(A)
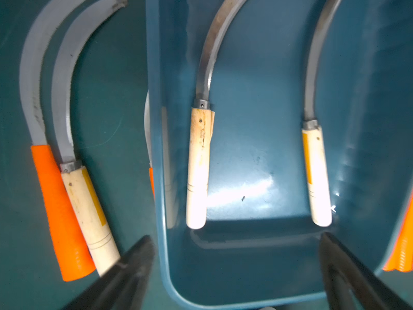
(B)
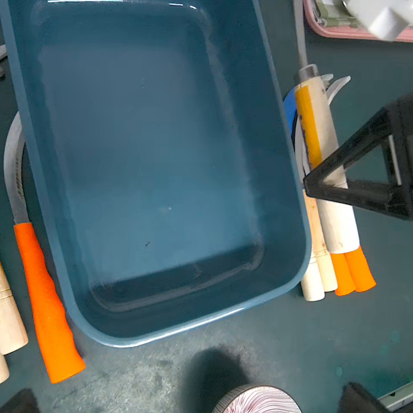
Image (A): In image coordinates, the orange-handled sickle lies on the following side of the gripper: left.
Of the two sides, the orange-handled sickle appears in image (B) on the left.
